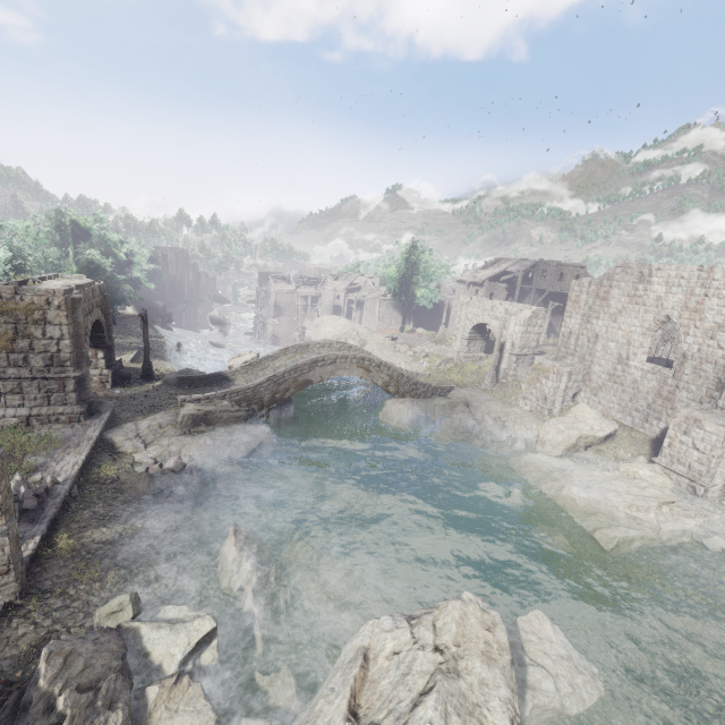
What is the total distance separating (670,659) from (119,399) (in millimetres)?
25654

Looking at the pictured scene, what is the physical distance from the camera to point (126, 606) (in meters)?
8.75

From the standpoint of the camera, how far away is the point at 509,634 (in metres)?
9.50

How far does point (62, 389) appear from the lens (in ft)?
53.7

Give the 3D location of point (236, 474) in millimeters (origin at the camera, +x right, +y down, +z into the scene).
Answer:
(-6043, 5339, 17344)

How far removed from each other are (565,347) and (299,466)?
20116mm

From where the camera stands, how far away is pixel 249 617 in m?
9.96

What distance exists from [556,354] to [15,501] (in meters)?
29.7

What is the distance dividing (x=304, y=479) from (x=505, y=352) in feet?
66.3

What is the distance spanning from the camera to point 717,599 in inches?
484

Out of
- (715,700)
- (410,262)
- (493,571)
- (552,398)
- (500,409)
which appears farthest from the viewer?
(410,262)

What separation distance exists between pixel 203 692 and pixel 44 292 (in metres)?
15.9

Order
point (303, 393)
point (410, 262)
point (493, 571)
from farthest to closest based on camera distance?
point (410, 262) > point (303, 393) > point (493, 571)

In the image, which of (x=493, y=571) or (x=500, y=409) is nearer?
(x=493, y=571)

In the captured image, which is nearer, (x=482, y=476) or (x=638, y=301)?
(x=482, y=476)

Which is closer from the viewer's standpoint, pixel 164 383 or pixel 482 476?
pixel 482 476

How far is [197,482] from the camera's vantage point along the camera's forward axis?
1548cm

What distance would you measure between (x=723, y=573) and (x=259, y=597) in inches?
642

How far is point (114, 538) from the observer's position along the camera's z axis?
1138 cm

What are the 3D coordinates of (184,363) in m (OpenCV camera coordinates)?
(-16.73, 0.05, 34.00)

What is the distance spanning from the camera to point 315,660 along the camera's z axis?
972 centimetres

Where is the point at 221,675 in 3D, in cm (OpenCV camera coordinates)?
(-334, 743, 859)

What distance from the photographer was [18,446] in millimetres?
13773
